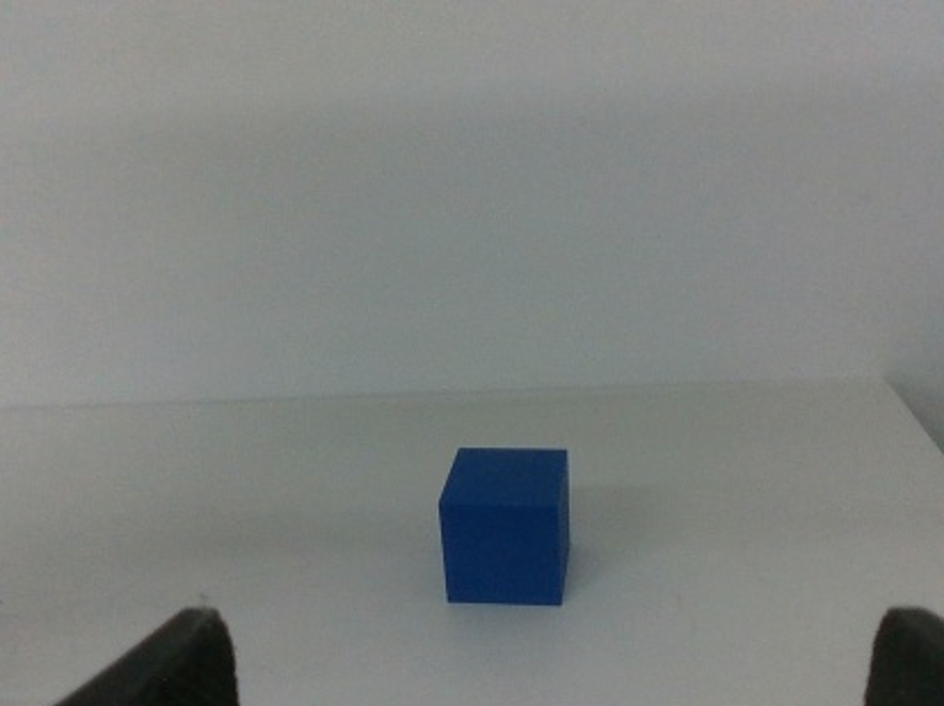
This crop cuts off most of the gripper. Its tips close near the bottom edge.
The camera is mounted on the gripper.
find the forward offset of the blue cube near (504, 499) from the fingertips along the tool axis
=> about 11.2 in
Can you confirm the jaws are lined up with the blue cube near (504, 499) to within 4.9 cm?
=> no
